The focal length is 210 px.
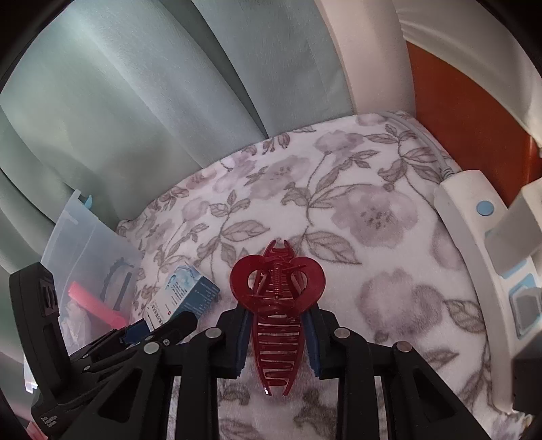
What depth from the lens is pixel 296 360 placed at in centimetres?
11.6

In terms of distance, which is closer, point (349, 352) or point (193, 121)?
point (349, 352)

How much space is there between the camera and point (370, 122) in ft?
0.72

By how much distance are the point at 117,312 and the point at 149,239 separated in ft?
0.47

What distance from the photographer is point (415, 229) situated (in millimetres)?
135

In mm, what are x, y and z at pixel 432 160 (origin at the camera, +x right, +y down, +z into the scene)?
(157, -78, 153)

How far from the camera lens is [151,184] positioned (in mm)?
328

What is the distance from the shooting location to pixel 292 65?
0.18m

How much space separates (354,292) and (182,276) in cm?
14.7

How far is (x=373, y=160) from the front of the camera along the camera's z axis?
0.611 feet

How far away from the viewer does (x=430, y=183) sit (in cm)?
14.4

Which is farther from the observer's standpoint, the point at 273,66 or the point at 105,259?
the point at 105,259

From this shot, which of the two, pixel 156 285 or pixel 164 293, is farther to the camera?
pixel 156 285

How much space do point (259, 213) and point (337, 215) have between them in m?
0.08

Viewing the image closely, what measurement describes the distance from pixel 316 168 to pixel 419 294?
6.46 inches

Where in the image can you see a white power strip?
(467, 244)

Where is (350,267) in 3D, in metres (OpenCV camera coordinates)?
(0.056, 0.022, 0.148)

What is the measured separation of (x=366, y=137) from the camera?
8.20 inches
